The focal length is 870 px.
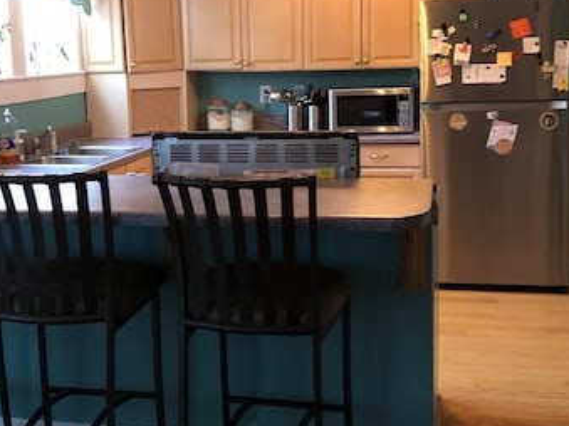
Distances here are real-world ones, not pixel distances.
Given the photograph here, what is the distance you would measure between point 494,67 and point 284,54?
4.38ft

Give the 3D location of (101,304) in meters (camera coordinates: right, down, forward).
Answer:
(-0.51, 0.25, 2.41)

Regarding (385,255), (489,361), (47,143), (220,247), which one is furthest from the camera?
(47,143)

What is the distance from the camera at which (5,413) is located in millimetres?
2883

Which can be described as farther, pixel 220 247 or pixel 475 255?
pixel 475 255

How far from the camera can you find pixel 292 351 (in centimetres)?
281

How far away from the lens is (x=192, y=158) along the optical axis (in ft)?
9.74

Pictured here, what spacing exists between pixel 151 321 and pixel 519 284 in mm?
2678

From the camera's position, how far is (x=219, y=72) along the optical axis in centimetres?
574

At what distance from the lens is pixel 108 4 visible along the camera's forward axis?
17.1 feet

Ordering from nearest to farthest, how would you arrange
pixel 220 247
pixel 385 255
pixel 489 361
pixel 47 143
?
pixel 220 247, pixel 385 255, pixel 489 361, pixel 47 143

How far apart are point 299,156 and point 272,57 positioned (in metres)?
2.57

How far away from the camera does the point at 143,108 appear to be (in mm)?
5476

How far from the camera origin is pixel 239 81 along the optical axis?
5737 mm

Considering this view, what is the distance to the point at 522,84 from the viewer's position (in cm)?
464

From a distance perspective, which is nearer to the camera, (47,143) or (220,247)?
(220,247)

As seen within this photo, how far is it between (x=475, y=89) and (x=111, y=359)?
9.62 ft

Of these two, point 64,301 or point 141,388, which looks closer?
point 64,301

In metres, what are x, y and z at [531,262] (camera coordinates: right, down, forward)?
(1.35, 0.27, 4.81)

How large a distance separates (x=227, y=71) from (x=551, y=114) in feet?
6.80

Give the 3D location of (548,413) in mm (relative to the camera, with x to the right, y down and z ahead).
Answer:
(984, 747, 3329)

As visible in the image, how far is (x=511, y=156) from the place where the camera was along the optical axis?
186 inches

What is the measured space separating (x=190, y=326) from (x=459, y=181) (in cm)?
274
